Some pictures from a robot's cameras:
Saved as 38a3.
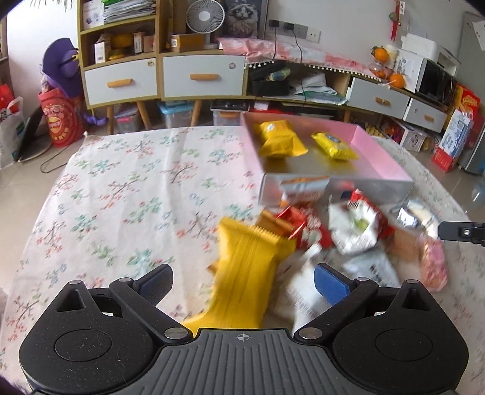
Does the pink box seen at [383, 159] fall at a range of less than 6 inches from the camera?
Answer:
nope
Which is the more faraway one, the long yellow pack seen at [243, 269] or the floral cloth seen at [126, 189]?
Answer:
the floral cloth
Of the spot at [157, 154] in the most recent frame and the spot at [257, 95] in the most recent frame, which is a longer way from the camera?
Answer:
the spot at [257, 95] in the most recent frame
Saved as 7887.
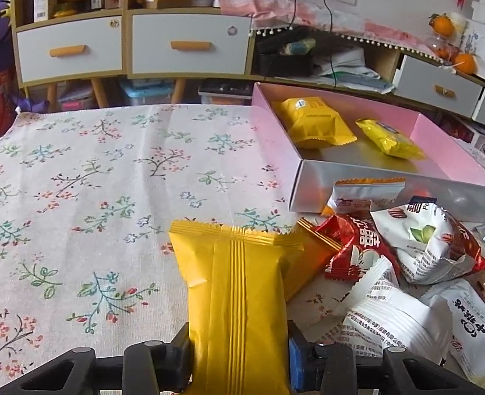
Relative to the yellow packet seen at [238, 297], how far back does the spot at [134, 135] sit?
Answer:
8.8 inches
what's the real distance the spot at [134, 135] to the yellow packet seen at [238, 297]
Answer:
10.8 inches
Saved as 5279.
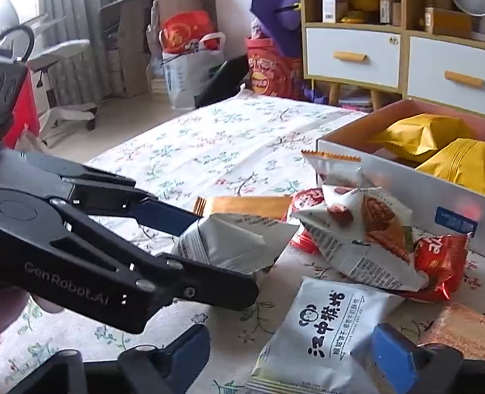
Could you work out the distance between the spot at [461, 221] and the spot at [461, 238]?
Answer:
1.4 inches
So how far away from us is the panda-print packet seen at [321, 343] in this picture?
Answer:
5.8 inches
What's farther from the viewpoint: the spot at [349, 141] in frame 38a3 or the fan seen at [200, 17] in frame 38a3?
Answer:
the fan seen at [200, 17] in frame 38a3
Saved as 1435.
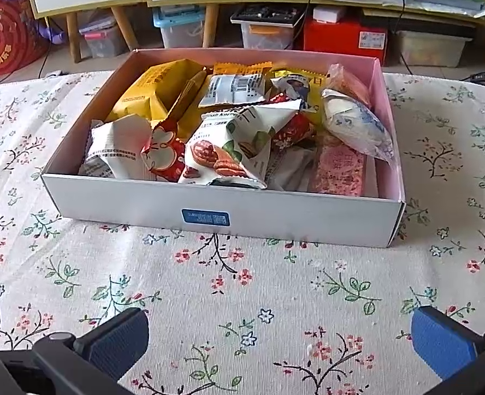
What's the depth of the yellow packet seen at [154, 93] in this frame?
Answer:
12.9 inches
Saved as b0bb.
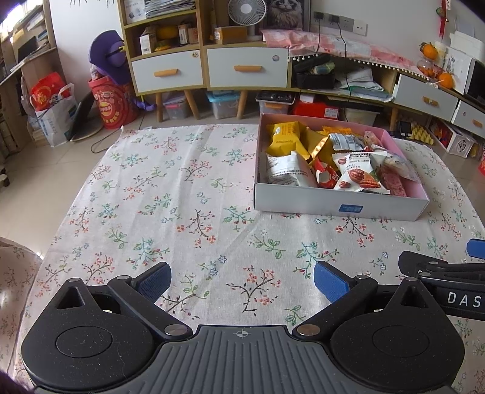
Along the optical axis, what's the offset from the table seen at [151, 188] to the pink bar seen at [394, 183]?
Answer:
-2.1 inches
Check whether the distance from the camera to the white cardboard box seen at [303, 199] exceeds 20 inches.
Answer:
nope
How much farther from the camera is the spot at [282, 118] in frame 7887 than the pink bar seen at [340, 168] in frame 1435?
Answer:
3.5 inches
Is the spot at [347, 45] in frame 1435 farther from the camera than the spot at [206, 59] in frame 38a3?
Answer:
yep
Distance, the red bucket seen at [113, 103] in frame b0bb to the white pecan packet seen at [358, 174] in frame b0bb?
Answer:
52.3 inches
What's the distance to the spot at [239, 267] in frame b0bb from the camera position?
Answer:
9.7 inches
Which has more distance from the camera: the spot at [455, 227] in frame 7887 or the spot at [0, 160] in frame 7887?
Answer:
the spot at [0, 160] in frame 7887
